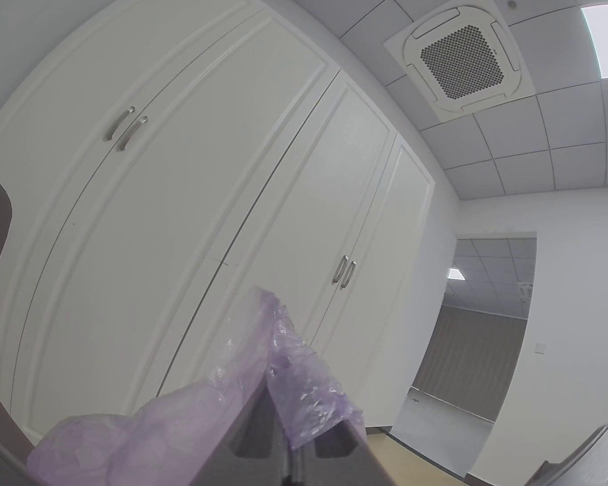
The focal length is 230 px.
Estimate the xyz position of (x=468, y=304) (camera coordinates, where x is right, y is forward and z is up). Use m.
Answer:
(4.792, 5.701, -1.725)

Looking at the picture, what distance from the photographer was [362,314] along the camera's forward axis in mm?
869

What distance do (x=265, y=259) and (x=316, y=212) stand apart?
231 millimetres

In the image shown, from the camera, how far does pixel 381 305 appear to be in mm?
930

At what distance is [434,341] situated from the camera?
6.135 m

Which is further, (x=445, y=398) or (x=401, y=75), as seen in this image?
(x=445, y=398)

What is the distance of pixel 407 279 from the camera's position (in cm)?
102.2

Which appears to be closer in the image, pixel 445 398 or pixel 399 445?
pixel 399 445

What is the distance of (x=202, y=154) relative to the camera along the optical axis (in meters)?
0.555

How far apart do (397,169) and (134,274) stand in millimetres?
1070

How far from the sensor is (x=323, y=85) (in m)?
0.775

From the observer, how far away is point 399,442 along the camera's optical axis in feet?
5.815

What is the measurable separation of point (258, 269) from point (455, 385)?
746.8cm

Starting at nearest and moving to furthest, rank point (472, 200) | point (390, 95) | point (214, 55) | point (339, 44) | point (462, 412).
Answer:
point (214, 55)
point (339, 44)
point (390, 95)
point (472, 200)
point (462, 412)

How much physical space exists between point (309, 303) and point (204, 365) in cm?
37.5

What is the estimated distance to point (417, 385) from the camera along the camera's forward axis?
5872 millimetres

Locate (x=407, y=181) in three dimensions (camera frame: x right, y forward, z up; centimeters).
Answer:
(49.9, 103.5, 29.7)

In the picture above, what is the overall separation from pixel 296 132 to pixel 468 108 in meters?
1.804

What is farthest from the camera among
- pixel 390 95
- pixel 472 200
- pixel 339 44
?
pixel 472 200

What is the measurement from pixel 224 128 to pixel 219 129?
1.5 cm

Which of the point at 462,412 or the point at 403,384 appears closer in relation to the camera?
the point at 403,384

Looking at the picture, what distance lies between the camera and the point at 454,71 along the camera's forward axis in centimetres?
131.4

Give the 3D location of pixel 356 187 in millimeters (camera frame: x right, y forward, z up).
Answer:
(197, 847, 211)
